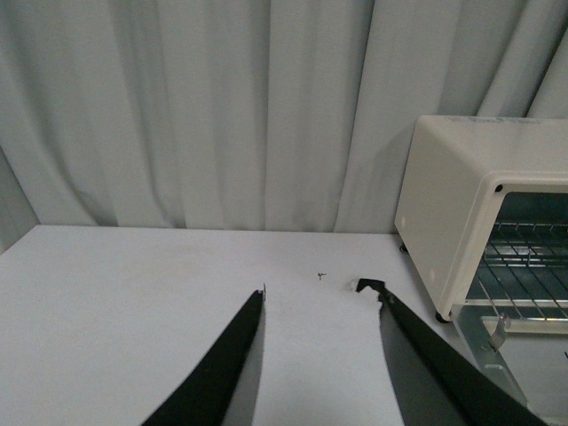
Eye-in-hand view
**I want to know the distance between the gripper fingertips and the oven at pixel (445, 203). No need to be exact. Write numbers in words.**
thirty-five centimetres

